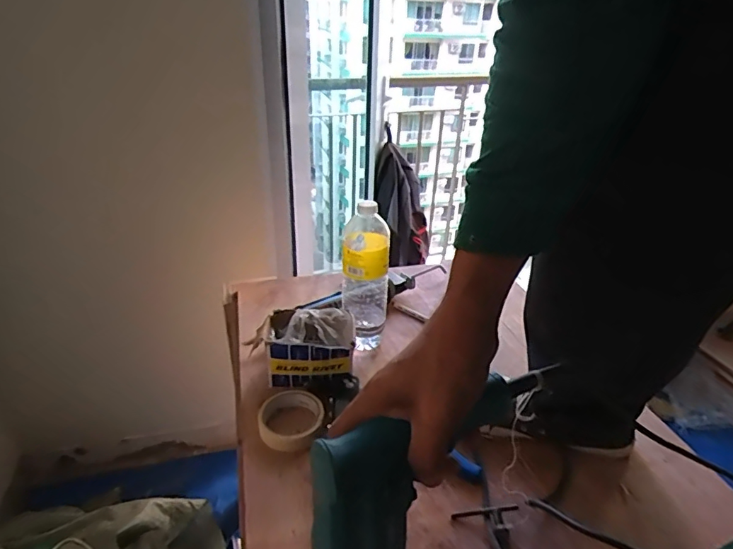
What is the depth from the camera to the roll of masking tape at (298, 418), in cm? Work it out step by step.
Opposite edges: (257, 416), (324, 416)
Real size parallel to the image plane ≈ 9.6 cm
Size in the image = 324 − 257 = 67 px
Focal length ≈ 480 px
Distance = focal length × real size / size in the image = 480 × 9.6 / 67 = 68.8 cm
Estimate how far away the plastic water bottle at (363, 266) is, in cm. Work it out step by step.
Opposite edges: (365, 200), (365, 350)
Real size parallel to the image plane ≈ 25.7 cm
Size in the image = 350 − 200 = 150 px
Distance = focal length × real size / size in the image = 480 × 25.7 / 150 = 82.2 cm
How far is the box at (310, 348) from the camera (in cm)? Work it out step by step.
Opposite edges: (266, 347), (353, 347)
Real size parallel to the image plane ≈ 14.0 cm
Size in the image = 353 − 266 = 87 px
Distance = focal length × real size / size in the image = 480 × 14.0 / 87 = 77.2 cm
